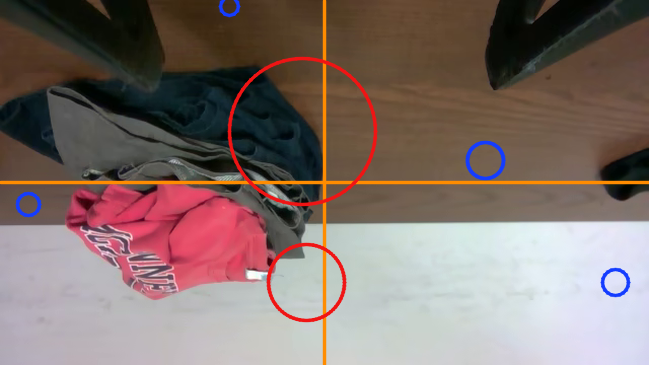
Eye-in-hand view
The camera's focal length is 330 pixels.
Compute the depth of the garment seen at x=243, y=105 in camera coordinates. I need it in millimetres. 300 millimetres
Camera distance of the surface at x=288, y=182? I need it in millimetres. 338 millimetres
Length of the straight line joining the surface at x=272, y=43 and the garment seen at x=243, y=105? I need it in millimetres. 61 millimetres
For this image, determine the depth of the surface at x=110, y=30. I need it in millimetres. 74 millimetres
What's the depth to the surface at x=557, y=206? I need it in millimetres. 608 millimetres
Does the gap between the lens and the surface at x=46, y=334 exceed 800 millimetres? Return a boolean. False
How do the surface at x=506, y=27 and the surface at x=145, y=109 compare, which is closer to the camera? The surface at x=506, y=27
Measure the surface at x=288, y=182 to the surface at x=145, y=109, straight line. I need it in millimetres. 147 millimetres
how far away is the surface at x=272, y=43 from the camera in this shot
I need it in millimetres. 284 millimetres
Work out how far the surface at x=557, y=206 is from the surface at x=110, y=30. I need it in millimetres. 721 millimetres
